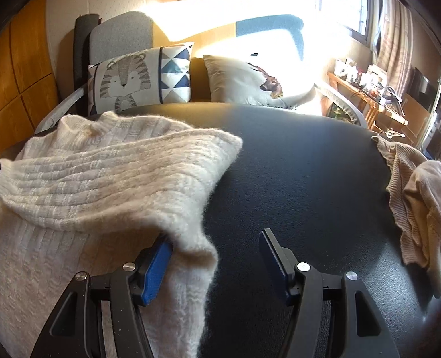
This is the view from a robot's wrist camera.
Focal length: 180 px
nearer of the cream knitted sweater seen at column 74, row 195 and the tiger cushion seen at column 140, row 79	The cream knitted sweater
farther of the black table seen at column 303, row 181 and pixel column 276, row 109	Pixel column 276, row 109
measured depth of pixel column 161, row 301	3.5 inches
